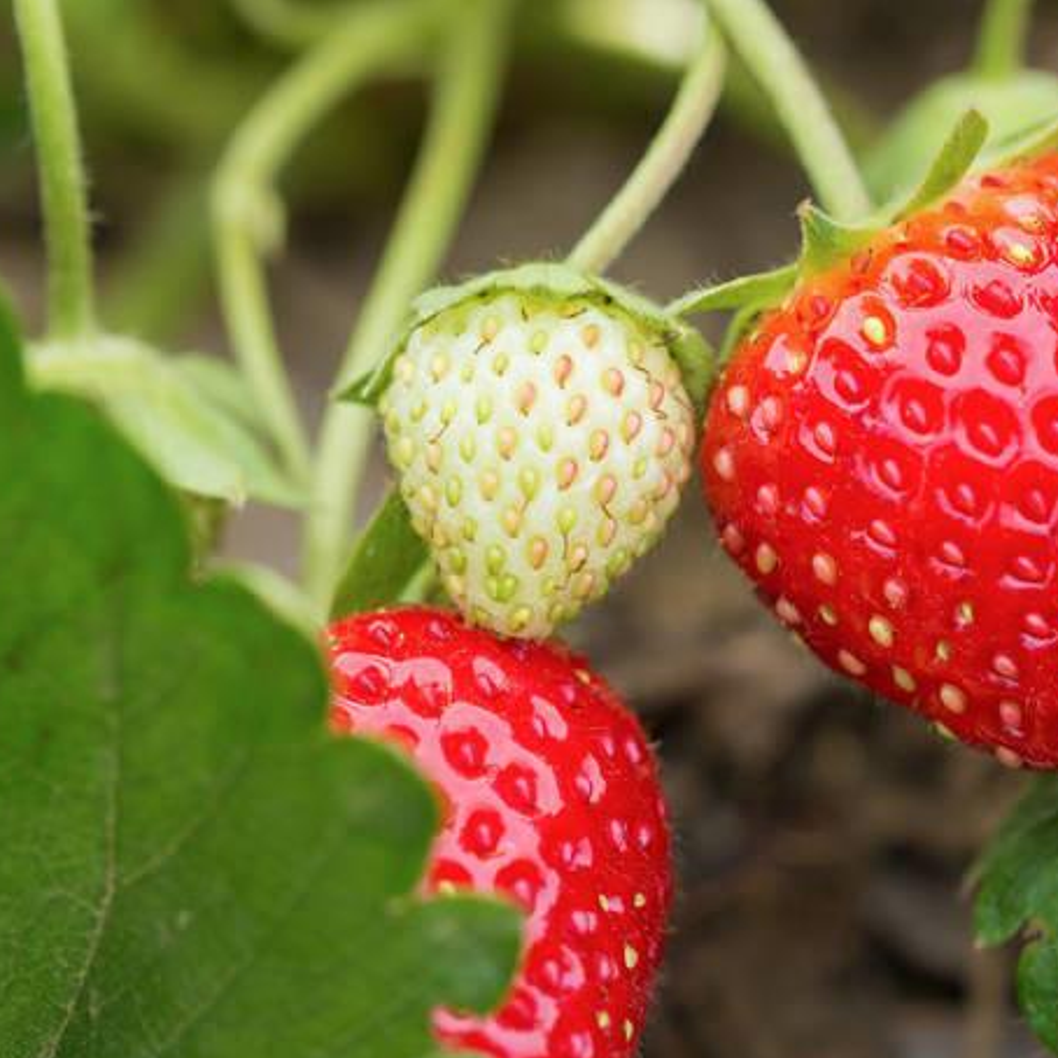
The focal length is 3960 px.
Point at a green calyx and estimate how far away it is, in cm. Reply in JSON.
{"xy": [910, 203], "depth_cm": 21.9}
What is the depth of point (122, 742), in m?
0.195
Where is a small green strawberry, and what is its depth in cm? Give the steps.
Pixel: (539, 439)
Endpoints: (509, 635), (562, 266)
Size in pixels = sqrt((562 - 509)^2 + (635 - 266)^2) = 373 px
True size ≈ 2.0 cm
Depth = focal length * true size / size in pixels = 3960 * 2.0 / 373 = 21.2 cm
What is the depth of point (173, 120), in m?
0.320
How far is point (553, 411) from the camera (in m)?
0.209
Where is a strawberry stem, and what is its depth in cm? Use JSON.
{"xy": [415, 234], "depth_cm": 26.8}
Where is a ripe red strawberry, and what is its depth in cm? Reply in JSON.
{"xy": [1021, 467], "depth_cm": 20.8}
